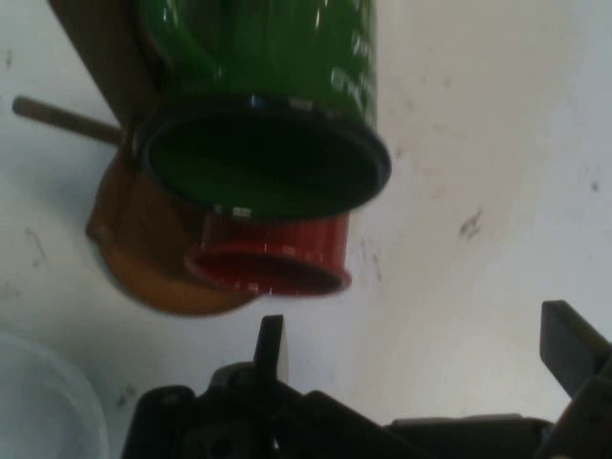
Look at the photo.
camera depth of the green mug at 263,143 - 23.8 cm
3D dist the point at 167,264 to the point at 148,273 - 1.4 cm
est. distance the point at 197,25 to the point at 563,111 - 35.6 cm
